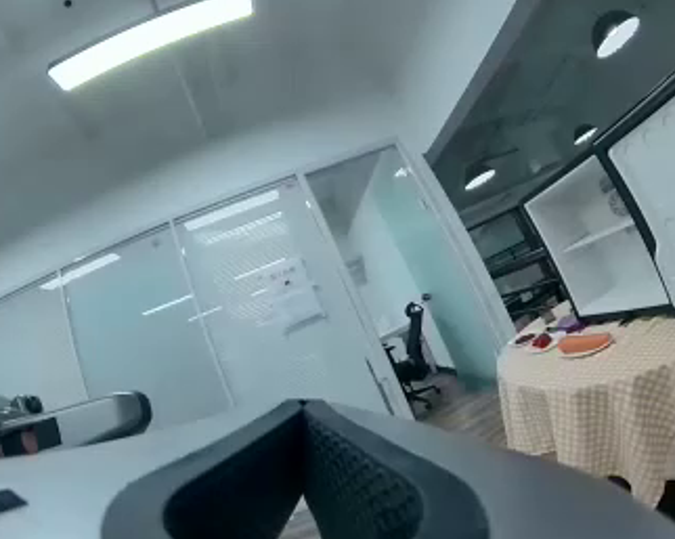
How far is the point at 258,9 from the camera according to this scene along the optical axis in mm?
1893

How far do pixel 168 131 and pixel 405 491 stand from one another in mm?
3068

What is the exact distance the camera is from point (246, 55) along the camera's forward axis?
2.219 metres

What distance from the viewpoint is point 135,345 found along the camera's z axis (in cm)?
204.4

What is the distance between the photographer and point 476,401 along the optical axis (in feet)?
8.680

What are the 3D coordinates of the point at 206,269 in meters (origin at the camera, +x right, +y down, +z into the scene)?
(-0.972, 0.005, 2.233)

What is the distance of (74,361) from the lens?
1945 millimetres

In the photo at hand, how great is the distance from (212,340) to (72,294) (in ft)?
4.187

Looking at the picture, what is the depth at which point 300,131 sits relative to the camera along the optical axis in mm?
2568

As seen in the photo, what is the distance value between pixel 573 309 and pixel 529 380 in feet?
1.087

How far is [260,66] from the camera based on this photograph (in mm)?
2362

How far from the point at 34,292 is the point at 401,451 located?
3217 millimetres

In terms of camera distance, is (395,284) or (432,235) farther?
(395,284)

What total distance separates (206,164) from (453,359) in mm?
2978

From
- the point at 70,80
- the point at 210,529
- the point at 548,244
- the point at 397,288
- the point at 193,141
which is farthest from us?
the point at 397,288

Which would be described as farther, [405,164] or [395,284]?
[395,284]

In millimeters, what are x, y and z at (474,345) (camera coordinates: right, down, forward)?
(1203, 662, 2665)

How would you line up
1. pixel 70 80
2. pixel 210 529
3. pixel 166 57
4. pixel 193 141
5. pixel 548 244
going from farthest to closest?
pixel 193 141
pixel 166 57
pixel 70 80
pixel 548 244
pixel 210 529

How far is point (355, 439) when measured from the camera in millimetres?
83

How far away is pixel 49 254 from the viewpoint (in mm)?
2090

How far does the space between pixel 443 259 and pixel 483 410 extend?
130.6 cm

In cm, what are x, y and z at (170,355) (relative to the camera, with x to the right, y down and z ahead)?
(-118.4, 63.0, 206.0)

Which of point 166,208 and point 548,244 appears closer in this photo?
point 548,244
